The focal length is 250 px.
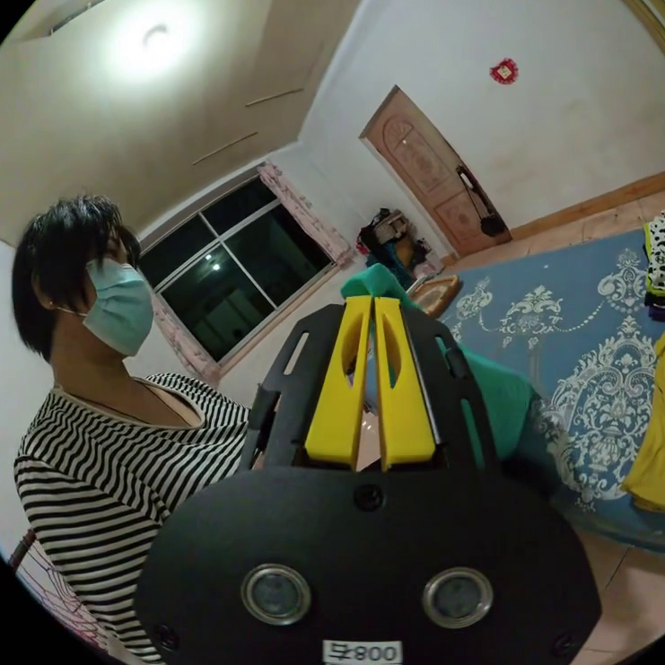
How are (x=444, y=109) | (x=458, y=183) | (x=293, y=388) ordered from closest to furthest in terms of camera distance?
(x=293, y=388)
(x=444, y=109)
(x=458, y=183)

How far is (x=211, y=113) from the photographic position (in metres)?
1.733

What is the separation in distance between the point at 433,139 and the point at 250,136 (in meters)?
2.245

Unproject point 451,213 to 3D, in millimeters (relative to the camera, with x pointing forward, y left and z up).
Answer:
(2523, -1395, 1397)

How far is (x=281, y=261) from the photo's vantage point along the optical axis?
3.480m

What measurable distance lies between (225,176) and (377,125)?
7.221ft

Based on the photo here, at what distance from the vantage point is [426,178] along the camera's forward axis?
241.5 centimetres

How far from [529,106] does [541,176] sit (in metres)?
0.633

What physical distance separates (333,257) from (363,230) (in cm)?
55.4

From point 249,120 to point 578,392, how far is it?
138.84 inches

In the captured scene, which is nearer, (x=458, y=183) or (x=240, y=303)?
(x=458, y=183)

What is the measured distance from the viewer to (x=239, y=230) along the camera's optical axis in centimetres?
331.3

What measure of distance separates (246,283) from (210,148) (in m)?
1.801

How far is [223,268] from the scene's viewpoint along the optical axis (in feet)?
10.720

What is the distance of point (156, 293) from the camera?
2.986 metres

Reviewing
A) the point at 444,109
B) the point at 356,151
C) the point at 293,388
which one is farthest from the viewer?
the point at 356,151

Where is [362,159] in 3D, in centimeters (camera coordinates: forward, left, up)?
(279.9, -34.2, 226.9)

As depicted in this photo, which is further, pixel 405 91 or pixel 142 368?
pixel 142 368

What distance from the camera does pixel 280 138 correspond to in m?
2.966

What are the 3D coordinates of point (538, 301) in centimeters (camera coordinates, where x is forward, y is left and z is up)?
(67.4, -70.7, 9.2)

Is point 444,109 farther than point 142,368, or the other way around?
point 142,368

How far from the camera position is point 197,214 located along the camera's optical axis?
3.132 m

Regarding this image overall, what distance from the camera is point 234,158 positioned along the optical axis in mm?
2760
